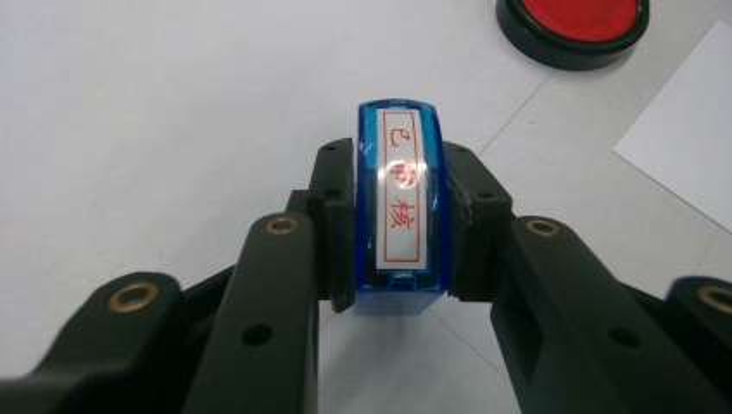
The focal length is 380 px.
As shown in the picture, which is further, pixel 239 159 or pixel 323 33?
pixel 323 33

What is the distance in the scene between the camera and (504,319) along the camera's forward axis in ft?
0.269

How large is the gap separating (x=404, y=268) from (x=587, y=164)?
108mm

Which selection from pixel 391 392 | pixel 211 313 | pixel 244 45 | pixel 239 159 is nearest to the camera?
pixel 211 313

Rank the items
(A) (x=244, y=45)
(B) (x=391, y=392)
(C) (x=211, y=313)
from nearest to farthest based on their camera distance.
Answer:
(C) (x=211, y=313) → (B) (x=391, y=392) → (A) (x=244, y=45)

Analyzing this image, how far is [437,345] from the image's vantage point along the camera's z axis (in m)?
0.128

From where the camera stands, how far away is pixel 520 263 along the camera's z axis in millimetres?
73

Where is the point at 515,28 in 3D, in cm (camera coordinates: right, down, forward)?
(7.0, -8.2, 17.2)

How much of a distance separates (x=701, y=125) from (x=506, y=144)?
0.293ft

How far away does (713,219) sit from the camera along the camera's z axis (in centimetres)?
14.7

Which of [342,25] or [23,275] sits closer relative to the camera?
[23,275]

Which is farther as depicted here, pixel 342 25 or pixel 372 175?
pixel 342 25

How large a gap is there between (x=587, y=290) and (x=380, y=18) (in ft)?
0.533

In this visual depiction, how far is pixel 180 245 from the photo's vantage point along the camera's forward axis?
13.9 centimetres

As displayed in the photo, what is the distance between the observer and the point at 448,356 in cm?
12.6

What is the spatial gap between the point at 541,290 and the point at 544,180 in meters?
0.100

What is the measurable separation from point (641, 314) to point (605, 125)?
13.4cm

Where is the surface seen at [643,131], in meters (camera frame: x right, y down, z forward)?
(0.121, -0.032, 0.161)

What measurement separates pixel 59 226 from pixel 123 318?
0.115m

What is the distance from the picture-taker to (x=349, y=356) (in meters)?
0.126

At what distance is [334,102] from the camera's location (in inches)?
6.42

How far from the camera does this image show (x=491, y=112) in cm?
16.3

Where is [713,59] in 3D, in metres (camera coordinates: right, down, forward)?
(0.167, -0.070, 0.177)
